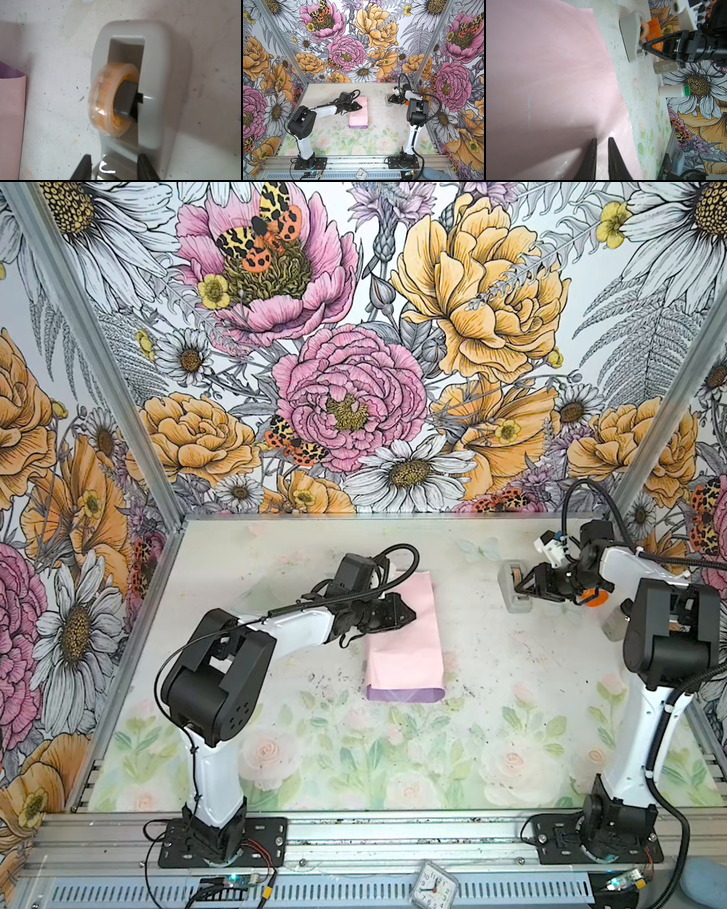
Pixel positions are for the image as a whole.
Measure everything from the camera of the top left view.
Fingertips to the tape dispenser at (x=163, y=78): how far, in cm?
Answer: 6.2 cm.
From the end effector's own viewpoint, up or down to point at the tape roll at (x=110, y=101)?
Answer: Up.
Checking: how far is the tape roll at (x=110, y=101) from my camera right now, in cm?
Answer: 7.3 cm.
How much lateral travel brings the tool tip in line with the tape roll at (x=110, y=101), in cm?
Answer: Left by 0.1 cm.
